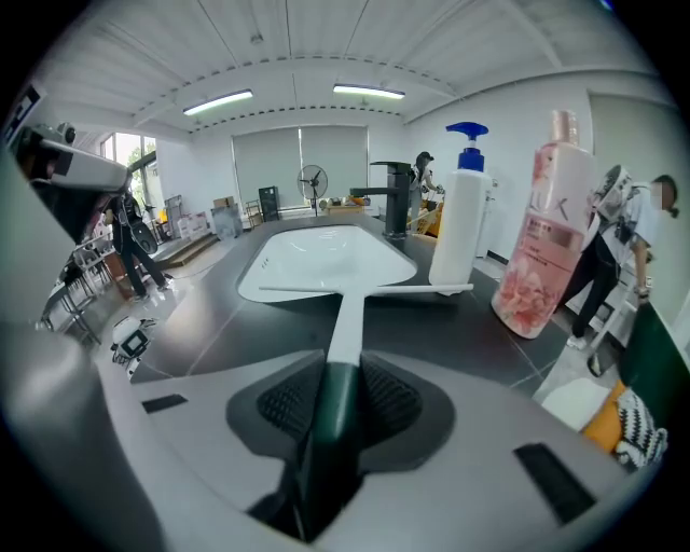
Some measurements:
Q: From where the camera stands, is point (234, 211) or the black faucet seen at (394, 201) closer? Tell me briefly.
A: The black faucet seen at (394, 201) sits closer.
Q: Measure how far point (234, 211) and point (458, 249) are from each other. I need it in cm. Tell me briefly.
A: The distance is about 445.5 cm.
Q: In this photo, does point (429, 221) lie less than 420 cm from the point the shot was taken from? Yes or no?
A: yes
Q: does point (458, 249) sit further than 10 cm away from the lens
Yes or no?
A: yes
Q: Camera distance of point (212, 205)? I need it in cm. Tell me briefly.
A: Depth: 326.0 cm.
